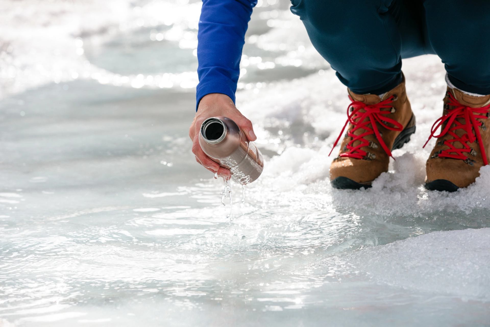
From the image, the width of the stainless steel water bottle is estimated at 6 centimetres.
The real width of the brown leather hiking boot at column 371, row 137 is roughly 11 centimetres.
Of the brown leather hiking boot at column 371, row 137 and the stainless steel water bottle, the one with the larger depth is the brown leather hiking boot.
